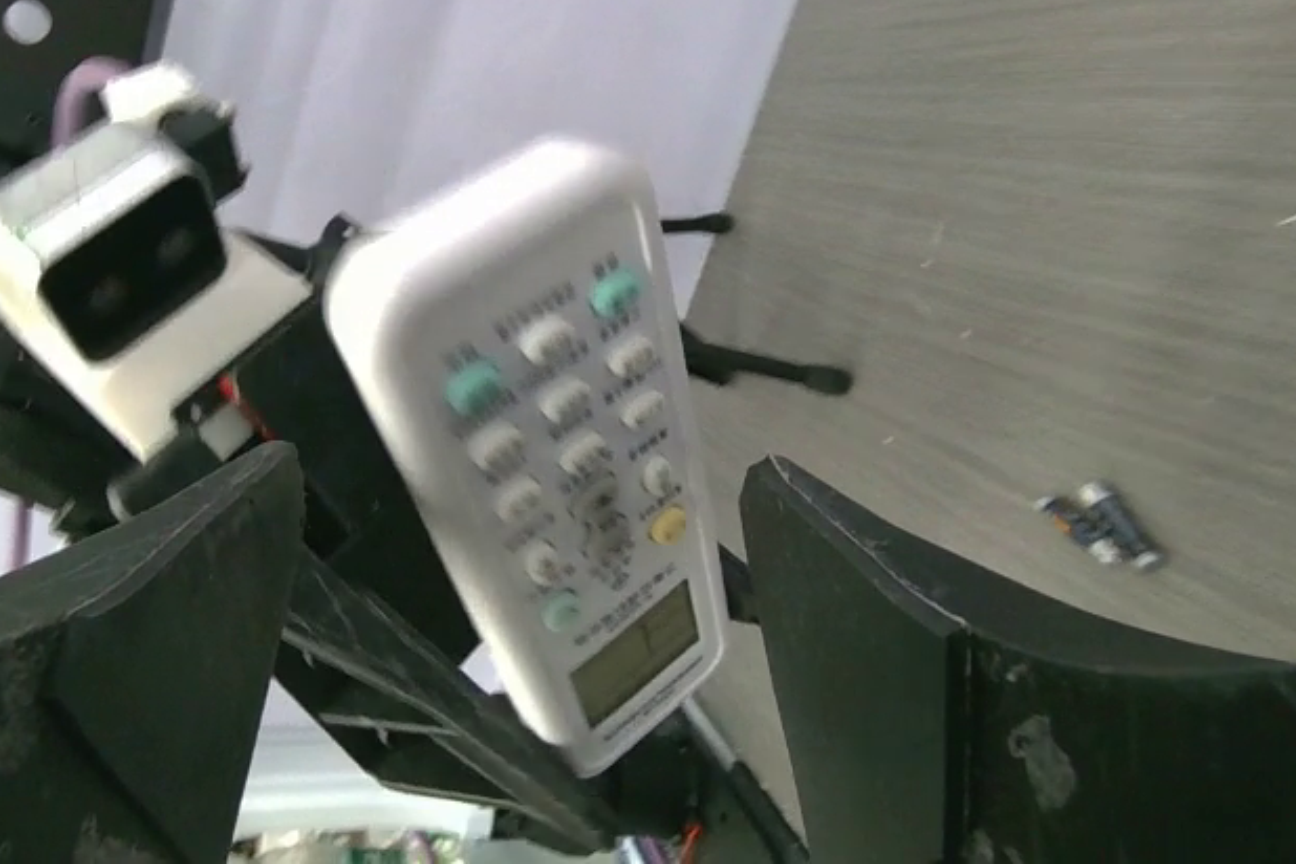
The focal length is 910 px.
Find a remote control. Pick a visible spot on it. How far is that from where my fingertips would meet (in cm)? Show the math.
Where the fingertips would meet: pixel (521, 466), depth ~ 14.9 cm
Remote control: pixel (500, 309), depth ~ 13.3 cm
Ahead = object depth - fingertip depth = 13.3 - 14.9 = -1.6 cm
Right of the fingertips ~ -0.3 cm
Down from the fingertips ~ -2.5 cm
Distance = sqrt(ahead**2 + right**2 + down**2) = sqrt((-1.6)**2 + (-0.3)**2 + (-2.5)**2) = 3.0 cm
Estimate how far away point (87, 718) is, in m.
0.08
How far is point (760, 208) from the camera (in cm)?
67.8
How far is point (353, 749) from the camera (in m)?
0.22
